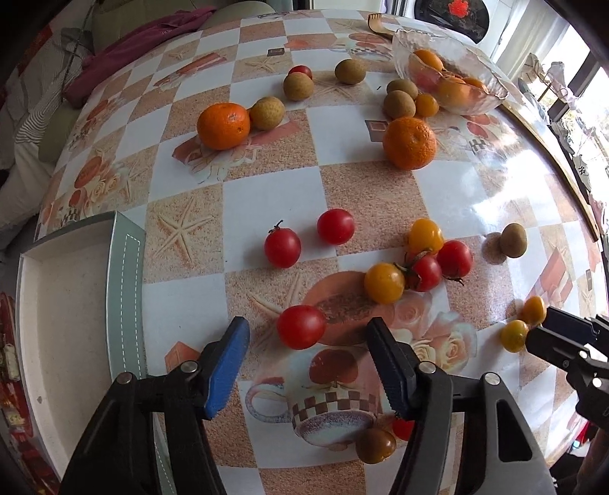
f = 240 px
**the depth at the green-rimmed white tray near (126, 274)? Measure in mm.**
About 112 millimeters

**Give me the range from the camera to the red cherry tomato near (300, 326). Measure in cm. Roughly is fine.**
About 10 centimeters

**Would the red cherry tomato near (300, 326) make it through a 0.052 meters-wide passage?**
Yes

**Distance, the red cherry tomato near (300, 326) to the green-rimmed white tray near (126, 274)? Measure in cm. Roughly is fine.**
About 11 centimeters

